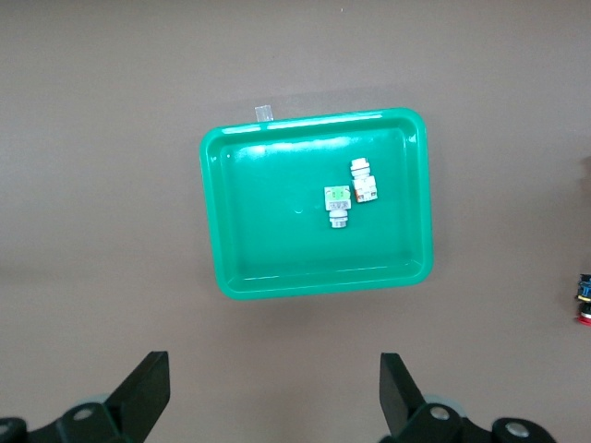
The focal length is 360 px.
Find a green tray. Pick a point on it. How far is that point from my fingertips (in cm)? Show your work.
Where the fingertips would meet: pixel (275, 360), depth ~ 16.4 cm
Green tray: pixel (268, 171), depth ~ 55.5 cm
Ahead = object depth - fingertip depth = 55.5 - 16.4 = 39.1 cm
Right of the fingertips ~ -3.6 cm
Down from the fingertips ~ -14.6 cm
Straight-line distance = sqrt(ahead**2 + right**2 + down**2) = sqrt(39.1**2 + (-3.6)**2 + (-14.6)**2) = 41.9 cm
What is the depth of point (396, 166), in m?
0.547
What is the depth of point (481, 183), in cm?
54.9
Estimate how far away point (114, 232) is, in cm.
57.8
